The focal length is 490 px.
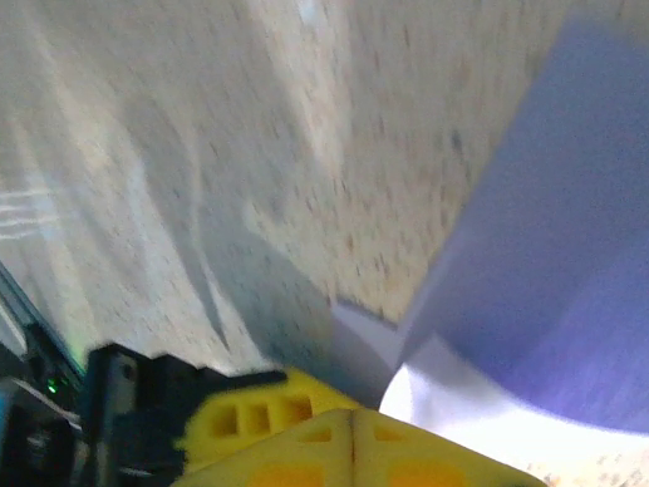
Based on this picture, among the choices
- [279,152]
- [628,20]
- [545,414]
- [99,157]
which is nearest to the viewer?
[628,20]

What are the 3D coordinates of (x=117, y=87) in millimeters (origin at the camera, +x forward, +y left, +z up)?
(272, 112, 85)

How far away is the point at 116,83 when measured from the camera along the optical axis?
0.894 ft

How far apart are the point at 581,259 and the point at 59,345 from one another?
17.41 inches

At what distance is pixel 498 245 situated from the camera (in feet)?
0.423

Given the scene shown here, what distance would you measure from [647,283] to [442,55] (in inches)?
3.01

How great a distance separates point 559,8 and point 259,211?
12.8 cm

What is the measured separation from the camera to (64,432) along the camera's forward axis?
0.141m

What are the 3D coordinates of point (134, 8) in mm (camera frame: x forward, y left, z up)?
(245, 93, 115)

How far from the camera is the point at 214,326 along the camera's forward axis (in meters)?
0.241

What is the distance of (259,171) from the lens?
7.73 inches

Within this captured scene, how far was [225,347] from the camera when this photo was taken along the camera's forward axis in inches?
9.29

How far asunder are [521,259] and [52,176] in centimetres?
35.8

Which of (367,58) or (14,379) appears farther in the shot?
(367,58)

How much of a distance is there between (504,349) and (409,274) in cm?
3.6

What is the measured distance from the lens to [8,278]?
0.526 meters

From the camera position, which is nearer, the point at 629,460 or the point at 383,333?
the point at 629,460

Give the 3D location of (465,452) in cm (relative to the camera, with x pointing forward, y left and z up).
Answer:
(7.1, -2.1, -3.1)

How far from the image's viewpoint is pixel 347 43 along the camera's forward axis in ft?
0.507

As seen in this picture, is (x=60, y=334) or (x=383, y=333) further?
(x=60, y=334)

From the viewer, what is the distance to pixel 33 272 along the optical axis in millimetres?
452

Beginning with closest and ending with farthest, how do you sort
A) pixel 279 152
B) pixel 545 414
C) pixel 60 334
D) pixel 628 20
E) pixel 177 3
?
pixel 628 20, pixel 545 414, pixel 279 152, pixel 177 3, pixel 60 334
